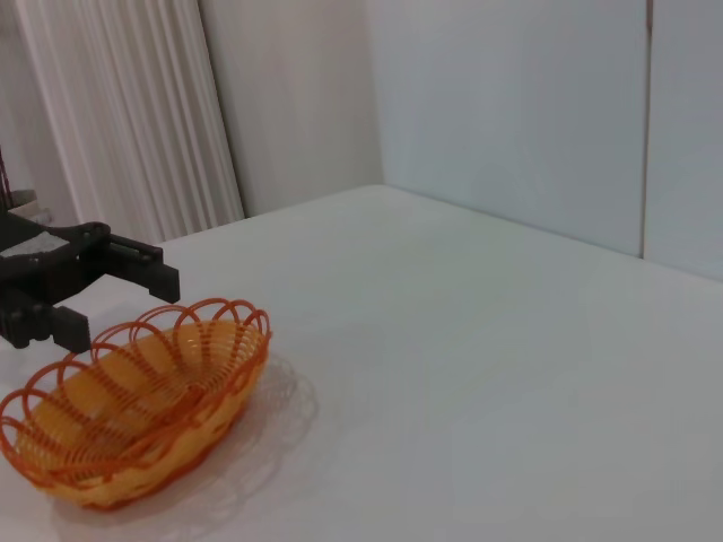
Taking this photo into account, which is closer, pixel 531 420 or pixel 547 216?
pixel 531 420

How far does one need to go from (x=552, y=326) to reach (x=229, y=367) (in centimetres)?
22.8

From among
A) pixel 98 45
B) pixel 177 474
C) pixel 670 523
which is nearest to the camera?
pixel 670 523

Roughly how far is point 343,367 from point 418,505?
0.485 feet

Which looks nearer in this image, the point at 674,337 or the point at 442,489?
the point at 442,489

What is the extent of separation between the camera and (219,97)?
63.48 inches

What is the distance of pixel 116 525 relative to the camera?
0.359 m

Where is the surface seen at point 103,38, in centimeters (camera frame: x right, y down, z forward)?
(-56.7, -50.0, 147.6)

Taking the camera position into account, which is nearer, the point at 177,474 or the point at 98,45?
the point at 177,474

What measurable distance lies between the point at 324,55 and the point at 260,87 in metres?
0.324

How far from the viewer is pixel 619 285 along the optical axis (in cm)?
53.6

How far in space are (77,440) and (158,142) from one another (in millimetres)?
1296

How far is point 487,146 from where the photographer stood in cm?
69.8

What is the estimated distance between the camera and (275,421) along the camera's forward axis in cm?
42.6

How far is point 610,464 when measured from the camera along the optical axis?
351 mm

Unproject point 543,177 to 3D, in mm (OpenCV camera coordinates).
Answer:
(163, -88, 639)

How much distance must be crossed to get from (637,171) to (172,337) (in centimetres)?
37.5

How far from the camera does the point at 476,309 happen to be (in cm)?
53.0

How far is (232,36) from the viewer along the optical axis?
141.2 centimetres

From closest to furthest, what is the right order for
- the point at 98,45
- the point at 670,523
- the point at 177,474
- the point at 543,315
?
1. the point at 670,523
2. the point at 177,474
3. the point at 543,315
4. the point at 98,45

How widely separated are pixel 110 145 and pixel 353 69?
76.8 centimetres

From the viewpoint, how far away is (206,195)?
1690mm

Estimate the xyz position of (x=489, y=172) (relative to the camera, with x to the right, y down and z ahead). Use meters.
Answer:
(0.125, -0.104, 0.707)
